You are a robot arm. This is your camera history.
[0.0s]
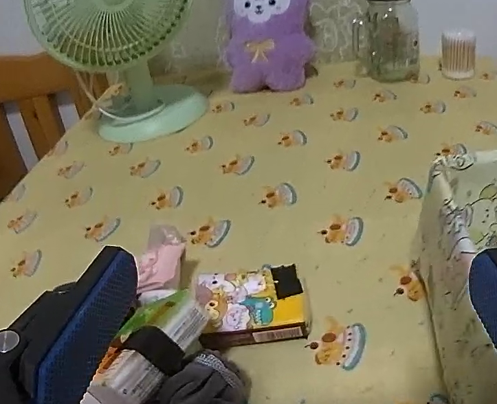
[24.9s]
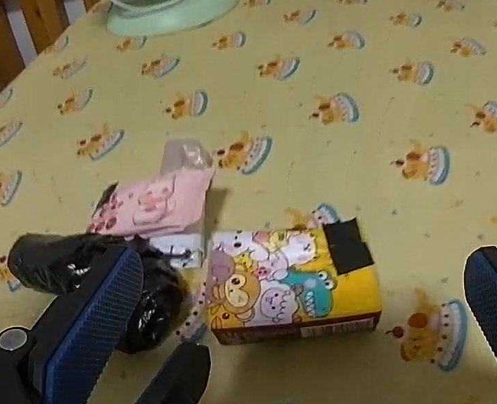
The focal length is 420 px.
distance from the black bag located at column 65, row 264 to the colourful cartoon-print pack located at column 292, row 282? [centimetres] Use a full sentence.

Going straight from the black bag located at column 65, row 264 to the colourful cartoon-print pack located at column 292, row 282 covers 10.3 centimeters.

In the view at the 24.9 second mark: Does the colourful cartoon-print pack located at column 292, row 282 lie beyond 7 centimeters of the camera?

yes

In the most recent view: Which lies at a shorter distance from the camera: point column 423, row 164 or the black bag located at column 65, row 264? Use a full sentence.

For point column 423, row 164 versus the black bag located at column 65, row 264, closer to the camera is the black bag located at column 65, row 264.

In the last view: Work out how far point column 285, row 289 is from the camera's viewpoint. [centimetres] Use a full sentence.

The image puts point column 285, row 289 at a depth of 17.6 centimeters.

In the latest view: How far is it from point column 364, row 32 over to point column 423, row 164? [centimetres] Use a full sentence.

Point column 364, row 32 and point column 423, row 164 are 19.5 centimeters apart.

